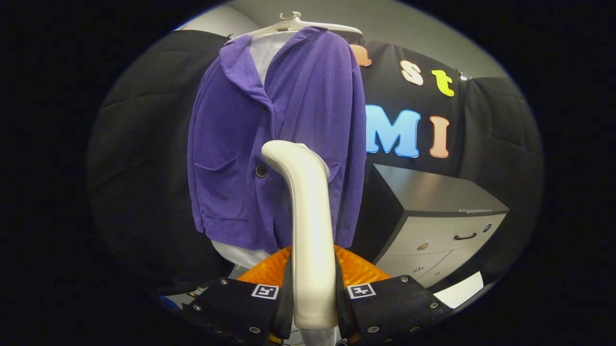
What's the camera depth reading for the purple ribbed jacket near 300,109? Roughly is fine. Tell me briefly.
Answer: Roughly 23 centimetres from the viewpoint.
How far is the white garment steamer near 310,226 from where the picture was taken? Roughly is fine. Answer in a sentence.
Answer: The camera is 11 centimetres from the white garment steamer near 310,226.
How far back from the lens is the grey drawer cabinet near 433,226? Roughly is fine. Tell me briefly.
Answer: 24 centimetres.
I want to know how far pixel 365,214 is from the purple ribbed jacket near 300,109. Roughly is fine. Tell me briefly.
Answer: Somewhere around 40 centimetres.
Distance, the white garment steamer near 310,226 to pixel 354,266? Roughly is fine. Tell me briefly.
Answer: Just about 5 centimetres.
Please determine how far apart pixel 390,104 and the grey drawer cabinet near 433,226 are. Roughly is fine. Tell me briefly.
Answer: Somewhere around 77 centimetres.
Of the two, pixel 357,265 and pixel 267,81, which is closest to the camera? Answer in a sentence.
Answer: Pixel 357,265 is nearer the lens.
